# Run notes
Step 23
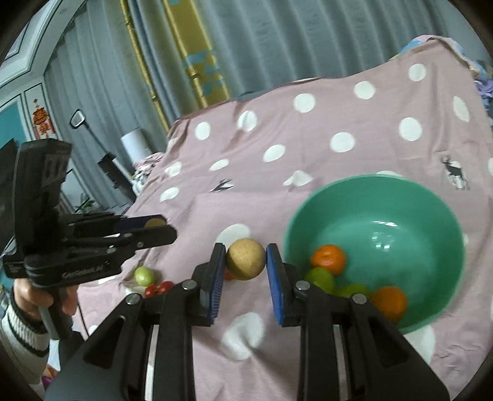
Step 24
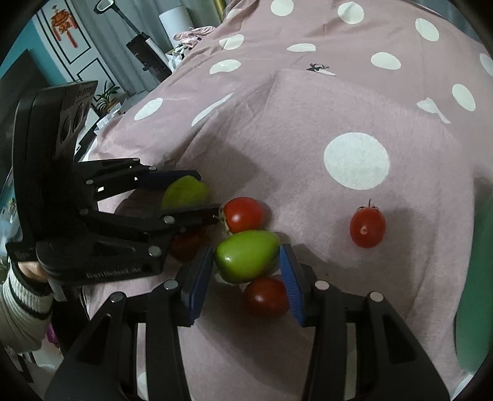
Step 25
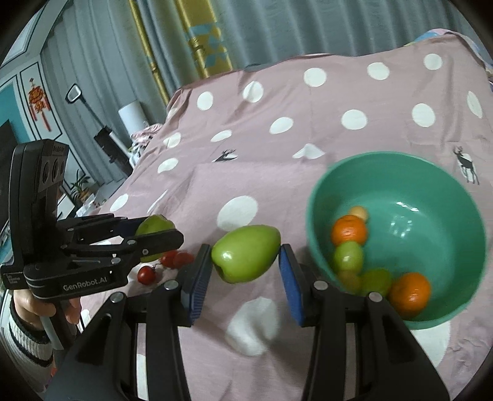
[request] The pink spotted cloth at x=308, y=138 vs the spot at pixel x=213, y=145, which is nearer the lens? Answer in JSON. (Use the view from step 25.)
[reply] {"result": "pink spotted cloth at x=308, y=138"}
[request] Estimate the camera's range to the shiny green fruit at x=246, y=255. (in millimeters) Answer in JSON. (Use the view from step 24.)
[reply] {"result_mm": 104}
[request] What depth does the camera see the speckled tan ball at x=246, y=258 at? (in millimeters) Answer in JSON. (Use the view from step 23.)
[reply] {"result_mm": 106}
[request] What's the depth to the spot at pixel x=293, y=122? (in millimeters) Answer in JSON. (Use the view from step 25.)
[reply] {"result_mm": 466}
